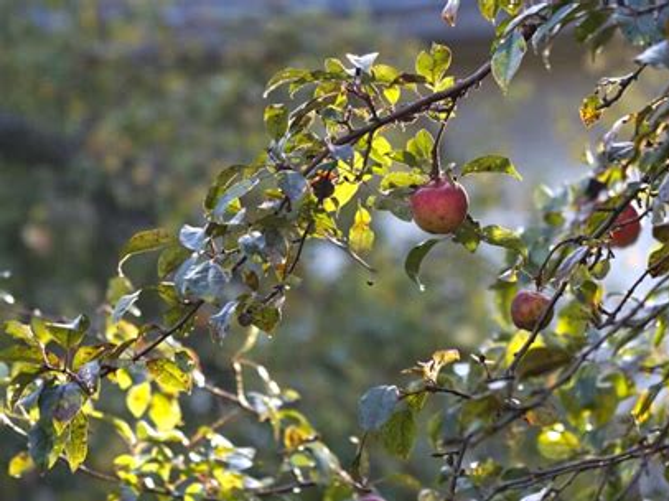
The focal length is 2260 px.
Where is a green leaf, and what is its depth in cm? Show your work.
Position in the image: (508, 58)
Edges: (500, 86), (516, 30)
Size in the image = sqrt((516 - 500)**2 + (86 - 30)**2) = 58 px
Actual size ~ 5.5 cm
Depth = focal length * actual size / size in the image = 2260 * 5.5 / 58 = 214.3 cm
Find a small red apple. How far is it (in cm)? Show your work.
Position in the image: (440, 206)
Edges: (416, 220), (465, 191)
Size in the image = sqrt((465 - 416)**2 + (220 - 191)**2) = 57 px
Actual size ~ 5.7 cm
Depth = focal length * actual size / size in the image = 2260 * 5.7 / 57 = 226.0 cm
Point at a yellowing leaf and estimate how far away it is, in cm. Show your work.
Position in the image: (76, 442)
Edges: (73, 472), (79, 414)
Size in the image = sqrt((79 - 73)**2 + (472 - 414)**2) = 58 px
Actual size ~ 6.0 cm
Depth = focal length * actual size / size in the image = 2260 * 6.0 / 58 = 233.8 cm
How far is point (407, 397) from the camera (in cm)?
231.3
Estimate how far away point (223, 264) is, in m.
2.224
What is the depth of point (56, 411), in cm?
222.6
